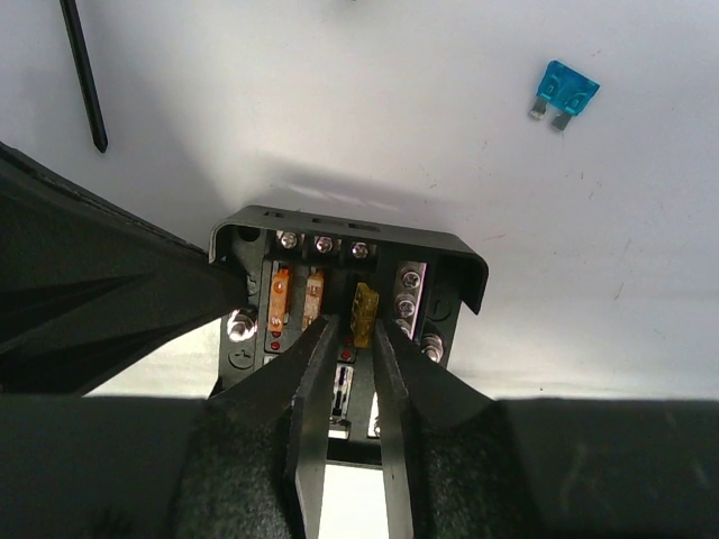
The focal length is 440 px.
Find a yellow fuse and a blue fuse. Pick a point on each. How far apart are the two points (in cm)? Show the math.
Yellow fuse: at (365, 302), depth ≈ 14.2 cm
Blue fuse: at (565, 89), depth ≈ 15.2 cm
Difference across the image ≈ 10.1 cm
Depth difference = 15.2 − 14.2 = 1.0 cm
Straight-line distance = √(difference across the image² + depth difference²) = √(10.1² + 1.0²) = 10.1 cm
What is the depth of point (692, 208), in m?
0.169
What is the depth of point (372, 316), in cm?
14.5
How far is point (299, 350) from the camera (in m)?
0.107
